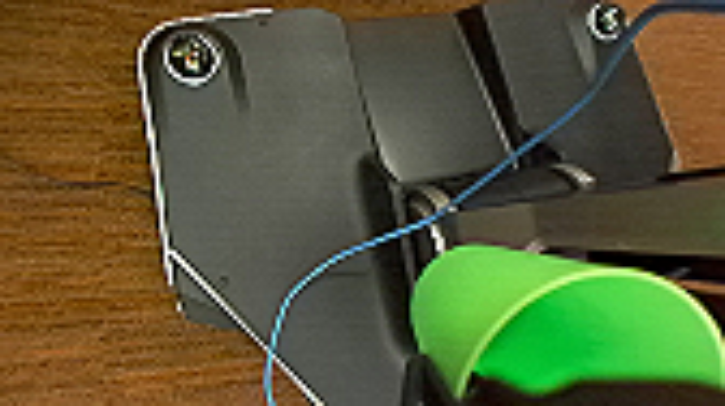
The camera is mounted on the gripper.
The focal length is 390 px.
1. Does the gap between the lens and pixel (485, 304) exceed 0.3 m? Answer yes or no.
No.
2. The green bowl at (563, 317) is how far from the camera? In metres, please. Round it.
The green bowl at (563, 317) has a depth from the camera of 0.16 m.
3. Tell me whether pixel (416, 32) is closer to the camera than pixel (416, 231). Answer yes or no.
No.
4. quick check: pixel (420, 235) or pixel (269, 127) closer to cam?
Looking at pixel (420, 235) and pixel (269, 127), what sits nearer the lens is pixel (420, 235).
5. How far is pixel (429, 347) from where the picture was taken? In metres, please. Round it.
The camera is separated from pixel (429, 347) by 0.14 m.
6. Tell me how far into the scene pixel (161, 200) sits, measured from the camera. In metres, please. Round it.
The camera's distance to pixel (161, 200) comes out to 0.38 m.
